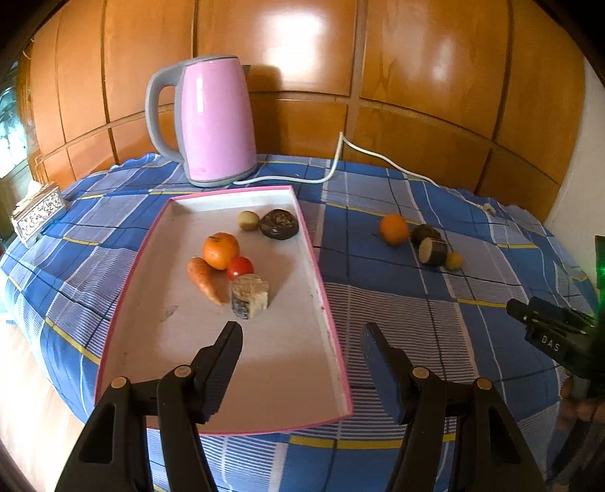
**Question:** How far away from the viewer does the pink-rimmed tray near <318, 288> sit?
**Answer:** Looks like 19.6 centimetres.

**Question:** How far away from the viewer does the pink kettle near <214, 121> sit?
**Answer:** Looks like 31.3 centimetres.

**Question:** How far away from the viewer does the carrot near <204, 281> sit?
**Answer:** Looks like 21.0 centimetres.

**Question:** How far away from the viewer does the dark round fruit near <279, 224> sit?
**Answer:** Looks like 26.6 centimetres.

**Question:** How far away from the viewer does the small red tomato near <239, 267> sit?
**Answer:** Looks like 21.5 centimetres.

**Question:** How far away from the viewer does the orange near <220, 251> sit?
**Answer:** Looks like 21.8 centimetres.

